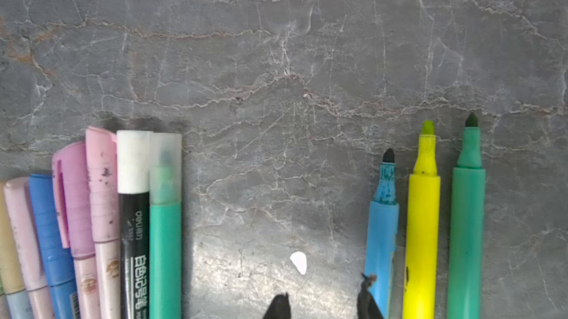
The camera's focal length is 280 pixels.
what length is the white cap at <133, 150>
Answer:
It measures roughly 3.1 cm.
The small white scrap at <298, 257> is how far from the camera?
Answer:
15.5 cm or so.
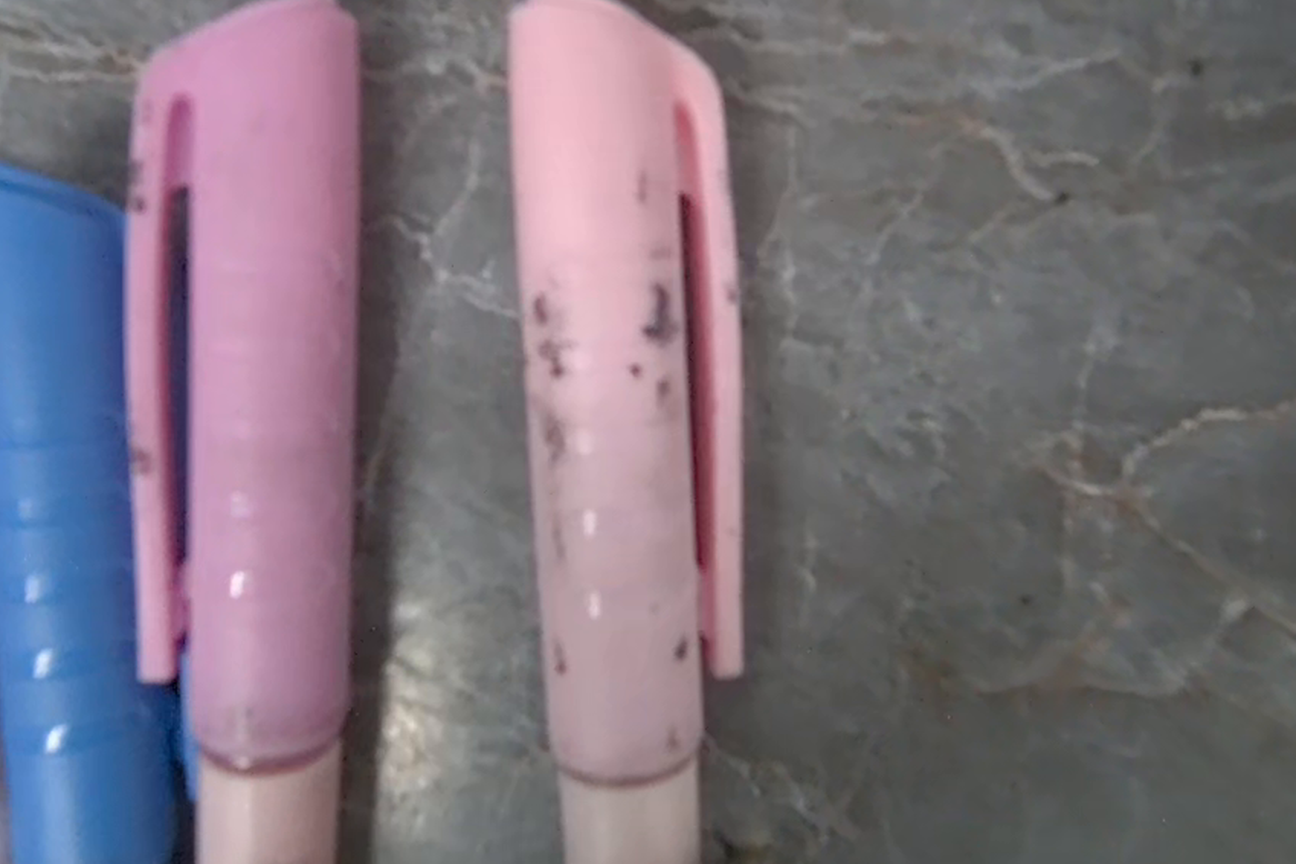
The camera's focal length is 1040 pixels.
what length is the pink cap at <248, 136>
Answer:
It measures roughly 5.7 cm.
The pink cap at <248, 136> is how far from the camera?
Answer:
8.0 cm or so.
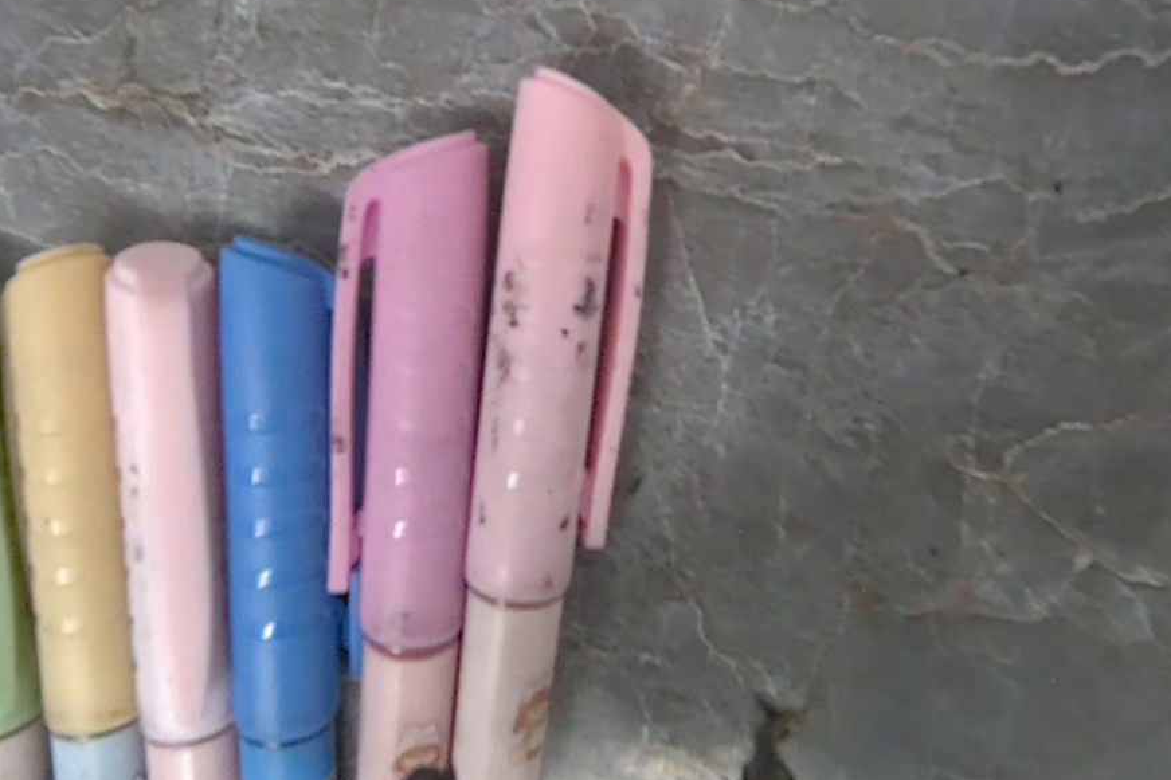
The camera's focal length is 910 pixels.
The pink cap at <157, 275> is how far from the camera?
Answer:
10.9 cm or so.
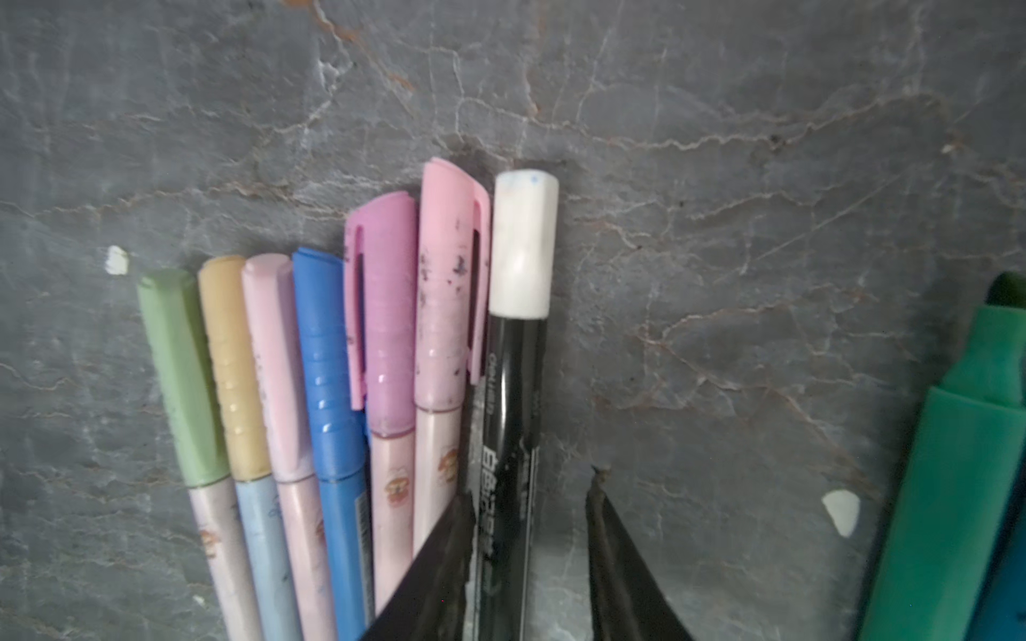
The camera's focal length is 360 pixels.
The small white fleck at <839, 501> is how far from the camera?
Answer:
9.6 cm or so.
